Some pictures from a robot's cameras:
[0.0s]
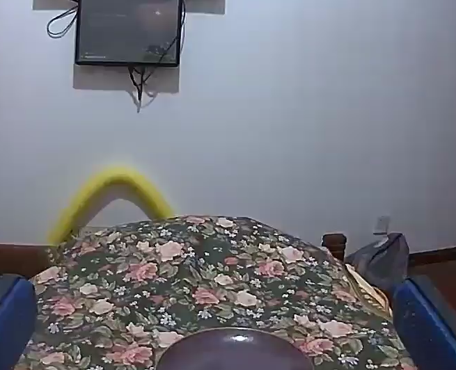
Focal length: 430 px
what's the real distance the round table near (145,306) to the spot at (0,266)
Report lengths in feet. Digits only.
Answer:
1.9
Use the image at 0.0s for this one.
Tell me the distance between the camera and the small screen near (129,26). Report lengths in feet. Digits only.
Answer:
4.8
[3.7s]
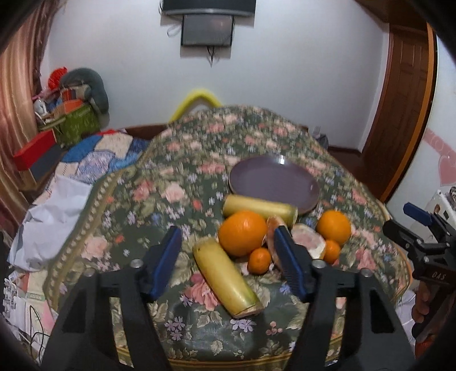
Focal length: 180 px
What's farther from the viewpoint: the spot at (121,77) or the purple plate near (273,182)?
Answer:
spot at (121,77)
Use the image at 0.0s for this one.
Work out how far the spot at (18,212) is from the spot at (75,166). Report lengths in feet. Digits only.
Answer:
1.1
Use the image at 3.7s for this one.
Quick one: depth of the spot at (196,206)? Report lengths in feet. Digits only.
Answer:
1.0
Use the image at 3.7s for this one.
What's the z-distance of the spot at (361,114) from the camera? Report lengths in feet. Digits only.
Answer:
5.3
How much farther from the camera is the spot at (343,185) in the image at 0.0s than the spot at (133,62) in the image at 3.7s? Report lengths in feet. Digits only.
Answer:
2.9
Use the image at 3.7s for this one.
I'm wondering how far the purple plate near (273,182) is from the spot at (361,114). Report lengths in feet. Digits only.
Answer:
7.2
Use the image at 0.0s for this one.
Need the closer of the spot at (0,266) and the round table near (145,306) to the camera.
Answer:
round table near (145,306)
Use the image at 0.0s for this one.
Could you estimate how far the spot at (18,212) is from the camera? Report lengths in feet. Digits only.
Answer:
5.3
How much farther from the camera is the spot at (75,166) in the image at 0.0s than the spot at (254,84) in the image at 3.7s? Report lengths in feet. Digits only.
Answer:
0.9
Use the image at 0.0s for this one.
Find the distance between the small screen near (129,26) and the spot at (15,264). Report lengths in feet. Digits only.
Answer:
3.1
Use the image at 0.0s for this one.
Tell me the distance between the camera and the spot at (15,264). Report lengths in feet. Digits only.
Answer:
3.4
